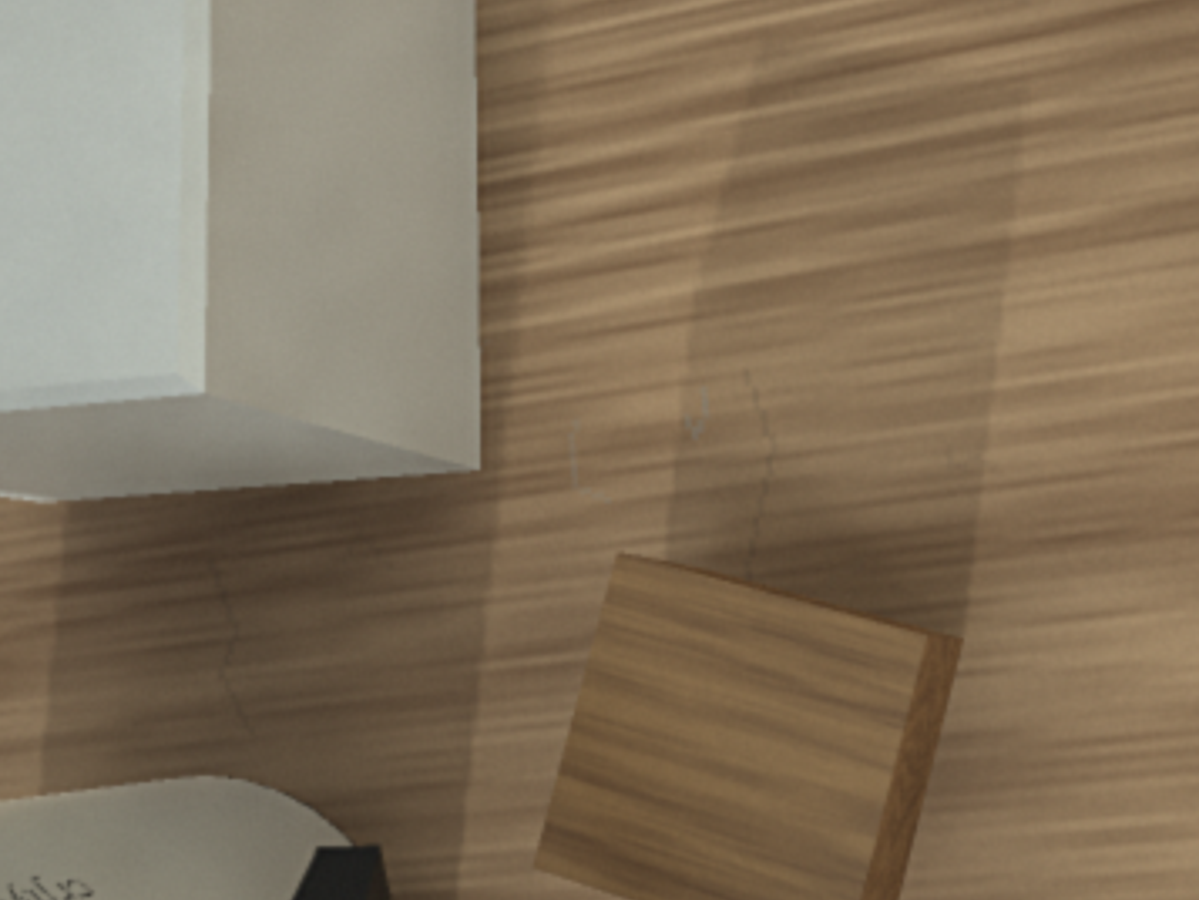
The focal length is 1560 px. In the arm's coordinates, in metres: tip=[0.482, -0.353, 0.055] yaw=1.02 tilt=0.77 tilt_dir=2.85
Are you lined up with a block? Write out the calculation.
Block: at (750, 757)
Spot straight below the gripper: (966, 811)
Error right in the image ≈ -0.015 m
Error up in the image ≈ 0.007 m
Image right, in the arm's axes = (cos(yaw), sin(yaw)) = (cos(1.02), sin(1.02)) = (0.523, 0.852)
Image up, in the arm's axes = (-sin(yaw), cos(yaw)) = (-0.852, 0.523)
Move = error right × image right + error up × image up = -0.015 × (0.523, 0.852) + 0.007 × (-0.852, 0.523) = (-0.014, -0.009) m
New position = tip + move = (0.482, -0.353) + (-0.014, -0.009) = (0.468, -0.362) m
Distance to move = √((-0.014)² + (-0.009)²) = 0.017 m
Lined up (within 0.02 m)? 0.017 < 0.02, so yes
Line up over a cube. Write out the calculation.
Cube: at (65, 146)
Spot straight below the gripper: (966, 811)
Error right in the image ≈ -0.066 m
Error up in the image ≈ 0.057 m
Image right, in the arm's axes = (cos(yaw), sin(yaw)) = (cos(1.02), sin(1.02)) = (0.523, 0.852)
Image up, in the arm's axes = (-sin(yaw), cos(yaw)) = (-0.852, 0.523)
Move = error right × image right + error up × image up = -0.066 × (0.523, 0.852) + 0.057 × (-0.852, 0.523) = (-0.083, -0.026) m
New position = tip + move = (0.482, -0.353) + (-0.083, -0.026) = (0.399, -0.379) m
Distance to move = √((-0.083)² + (-0.026)²) = 0.087 m
Already lined up (within 0.02 m)? 0.087 ≥ 0.02, so no
